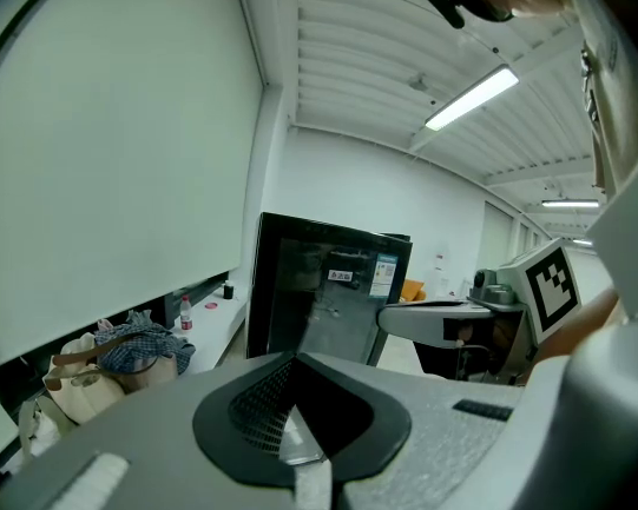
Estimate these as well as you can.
Q1. Which is at a greater distance from the camera, pixel <251, 201> or pixel <336, 278>?
A1. pixel <251, 201>

Q2. Please compute the straight-line distance between pixel <316, 255> and pixel <251, 201>. Report lengths in centimeters. Number only.
A2. 147

Q3. Need to know if pixel <278, 260> is further from the camera than pixel <421, 180>. True or false?
A3. False

Q4. Is it the case that pixel <316, 255> is closer to the camera than pixel <393, 191>? True or false?
A4. True

Q5. I'd like the distance from the camera to pixel <432, 176>. Report lengths in centimeters. Number only.
A5. 286

